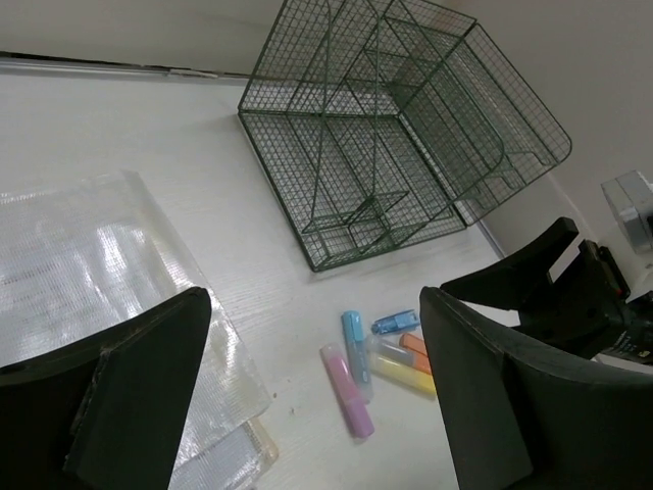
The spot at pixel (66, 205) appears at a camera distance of 443 millimeters.
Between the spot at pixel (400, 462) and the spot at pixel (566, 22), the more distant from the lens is the spot at pixel (566, 22).
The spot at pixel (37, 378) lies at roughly 66 millimeters from the camera.
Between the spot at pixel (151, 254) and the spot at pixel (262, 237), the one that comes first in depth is the spot at pixel (151, 254).
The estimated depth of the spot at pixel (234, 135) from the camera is 623 millimeters.
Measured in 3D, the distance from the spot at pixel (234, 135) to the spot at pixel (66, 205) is 265 millimeters.
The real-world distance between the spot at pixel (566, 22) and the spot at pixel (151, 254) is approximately 787 millimeters.
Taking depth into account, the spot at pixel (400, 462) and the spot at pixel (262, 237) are 338 millimeters apart.
